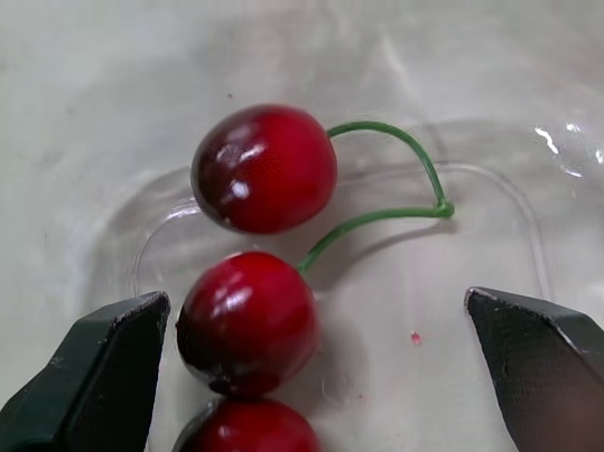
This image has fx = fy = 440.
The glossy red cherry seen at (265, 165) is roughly 3.2 cm across.
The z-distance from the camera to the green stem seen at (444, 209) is 10.4 cm.
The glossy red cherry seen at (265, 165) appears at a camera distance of 9.0 cm.
